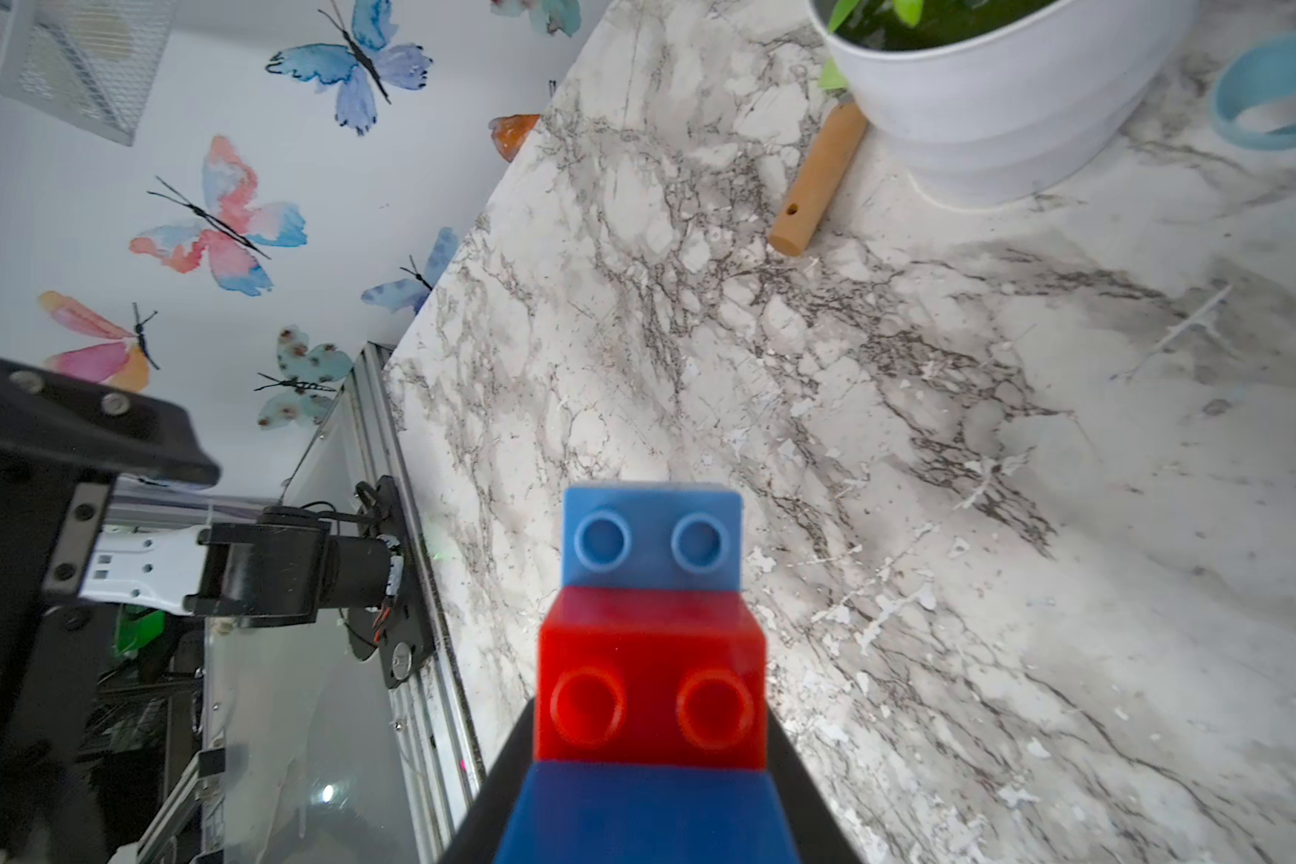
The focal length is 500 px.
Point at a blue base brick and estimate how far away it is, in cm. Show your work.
Position in the image: (610, 827)
Edge pixels: (508, 826), (787, 826)
Size in the image = 787 - 508 = 279 px
True size: about 3.3 cm
Depth = focal length * true size / size in the image = 500 * 3.3 / 279 = 5.9 cm
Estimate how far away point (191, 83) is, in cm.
43.7
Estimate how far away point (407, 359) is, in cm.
58.7
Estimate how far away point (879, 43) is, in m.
0.18
